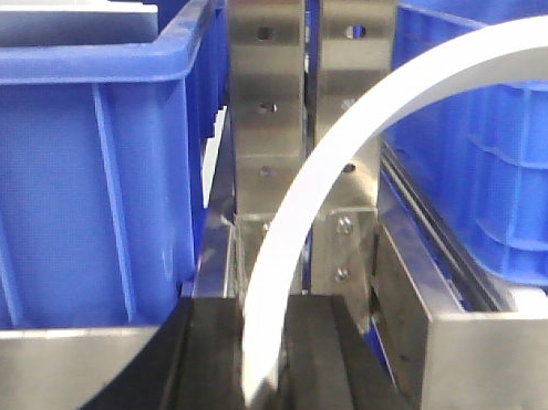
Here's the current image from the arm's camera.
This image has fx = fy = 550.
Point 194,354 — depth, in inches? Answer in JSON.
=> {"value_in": 3.7}
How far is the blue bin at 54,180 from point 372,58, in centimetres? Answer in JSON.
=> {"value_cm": 20.9}
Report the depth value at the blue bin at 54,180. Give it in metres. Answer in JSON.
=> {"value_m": 0.281}
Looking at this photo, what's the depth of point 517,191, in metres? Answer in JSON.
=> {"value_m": 0.368}
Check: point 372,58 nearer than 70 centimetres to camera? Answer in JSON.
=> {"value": true}
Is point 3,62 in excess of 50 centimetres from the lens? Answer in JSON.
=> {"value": false}
